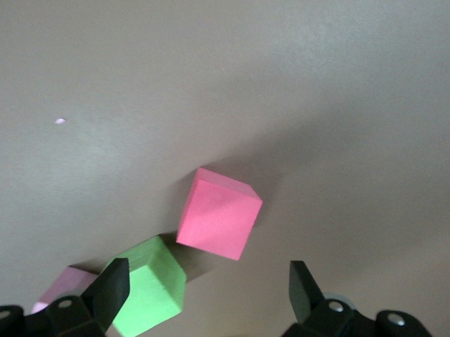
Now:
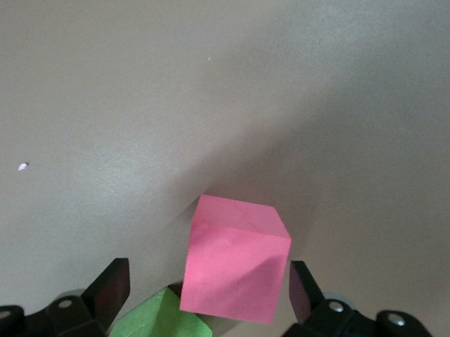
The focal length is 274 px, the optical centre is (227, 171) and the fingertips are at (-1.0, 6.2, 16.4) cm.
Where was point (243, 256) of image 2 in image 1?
[228, 208]
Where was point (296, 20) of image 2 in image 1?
[287, 56]
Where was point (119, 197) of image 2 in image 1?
[133, 159]
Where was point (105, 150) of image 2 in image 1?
[131, 120]
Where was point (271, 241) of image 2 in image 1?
[249, 201]
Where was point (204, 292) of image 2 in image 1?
[197, 229]
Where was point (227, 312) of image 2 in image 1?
[210, 246]
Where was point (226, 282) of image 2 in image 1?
[213, 225]
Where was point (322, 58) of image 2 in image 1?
[300, 86]
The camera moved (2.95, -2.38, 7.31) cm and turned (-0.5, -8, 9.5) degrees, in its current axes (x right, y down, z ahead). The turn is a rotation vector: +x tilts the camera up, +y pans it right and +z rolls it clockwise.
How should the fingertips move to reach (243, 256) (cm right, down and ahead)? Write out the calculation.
Match in image 1: (228, 208)
Lens distortion: small
With the camera's turn undone = (228, 208) rotated by (0.5, 8, -9.5) degrees = (272, 202)
Shift in y = 202 - 256 = -54 px
Pixels from centre = 202 - 171 = 31 px
Depth = (focal length * move down - pixels from centre * move ahead) / shift = (274 * (-2.38) - 31 * 7.31) / (-54) = (-652.12 - 226.61) / (-54) = -878.73 / (-54) = 16.3 cm
Right of the camera = (x - centre x) * depth / focal length = (243 - 227) * 16.3 / 274 = 1.0 cm
Down from the camera = (y - centre y) * depth / focal length = (256 - 171) * 16.3 / 274 = 5.1 cm
Offset = (right, down, depth) - fingertips = (1.0, 5.1, 16.3) - (-1.0, 6.2, 16.4) = (2.0, -1.1, -0.1) cm
Between the fingers? maybe
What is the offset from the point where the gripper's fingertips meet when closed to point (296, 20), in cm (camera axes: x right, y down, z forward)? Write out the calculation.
Match in image 1: (287, 56)
Lens distortion: small
With the camera's turn undone = (287, 56) rotated by (0.5, 8, -9.5) degrees = (308, 37)
Shift in y = 37 - 20 = 17 px
Pixels from centre = 37 - 171 = -134 px
Depth = (focal length * move down - pixels from centre * move ahead) / shift = (274 * (-2.38) - (-134) * 7.31) / 17 = (-652.12 - (-979.54)) / 17 = 327.42 / 17 = 19.3 cm
Right of the camera ~ 4.9 cm
Down from the camera ~ -10.8 cm
Offset = (right, down, depth) - fingertips = (4.9, -10.8, 19.3) - (-1.0, 6.2, 16.4) = (5.9, -17.0, 2.9) cm
Between the fingers? no
